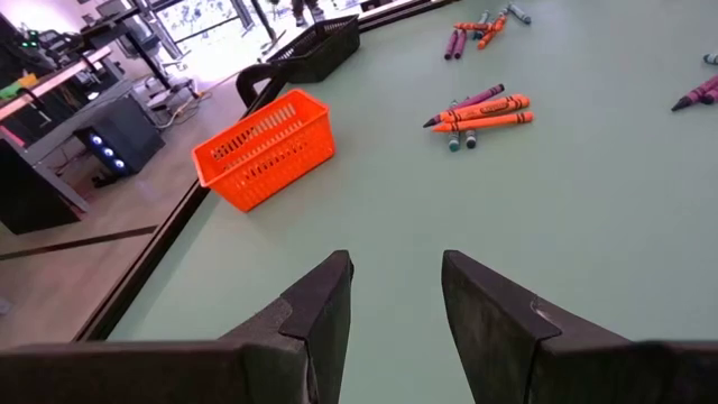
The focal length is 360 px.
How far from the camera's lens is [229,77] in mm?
3325

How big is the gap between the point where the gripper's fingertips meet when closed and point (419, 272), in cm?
16.0

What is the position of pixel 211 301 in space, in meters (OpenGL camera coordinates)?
(-0.135, -0.086, -0.325)

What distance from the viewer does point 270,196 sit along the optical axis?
16.39 inches

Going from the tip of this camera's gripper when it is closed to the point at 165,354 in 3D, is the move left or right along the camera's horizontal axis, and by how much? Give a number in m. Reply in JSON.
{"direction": "left", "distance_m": 0.029}

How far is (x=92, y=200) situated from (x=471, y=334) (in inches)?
125.68

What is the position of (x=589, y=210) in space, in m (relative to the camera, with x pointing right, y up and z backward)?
(0.158, -0.003, -0.250)

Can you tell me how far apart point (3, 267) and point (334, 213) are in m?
2.954

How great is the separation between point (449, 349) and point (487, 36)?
17.34 inches

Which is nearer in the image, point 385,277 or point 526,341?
point 526,341

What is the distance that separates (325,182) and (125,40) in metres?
3.276

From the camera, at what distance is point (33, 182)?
2252 millimetres

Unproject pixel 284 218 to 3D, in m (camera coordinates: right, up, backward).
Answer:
(-0.081, -0.013, -0.380)

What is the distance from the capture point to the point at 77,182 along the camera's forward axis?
2.831 metres

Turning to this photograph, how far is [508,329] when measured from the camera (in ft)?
0.217

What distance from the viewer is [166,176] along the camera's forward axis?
2383 millimetres

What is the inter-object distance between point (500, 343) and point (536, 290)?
0.173m

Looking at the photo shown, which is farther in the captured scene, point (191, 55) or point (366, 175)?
point (191, 55)

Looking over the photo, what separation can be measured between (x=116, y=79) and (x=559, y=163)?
309.8 centimetres

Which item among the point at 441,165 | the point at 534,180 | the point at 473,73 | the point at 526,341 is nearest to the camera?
the point at 526,341

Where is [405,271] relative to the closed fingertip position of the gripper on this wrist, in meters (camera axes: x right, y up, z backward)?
(0.022, -0.029, -0.159)

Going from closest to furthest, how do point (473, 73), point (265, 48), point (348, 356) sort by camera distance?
point (348, 356), point (473, 73), point (265, 48)

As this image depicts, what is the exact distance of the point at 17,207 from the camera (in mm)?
2399

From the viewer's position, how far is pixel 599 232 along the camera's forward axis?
0.233 metres

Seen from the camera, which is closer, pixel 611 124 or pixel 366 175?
pixel 611 124

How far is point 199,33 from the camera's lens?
11.024 feet

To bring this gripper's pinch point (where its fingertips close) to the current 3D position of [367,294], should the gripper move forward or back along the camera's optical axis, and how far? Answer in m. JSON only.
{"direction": "forward", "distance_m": 0.155}
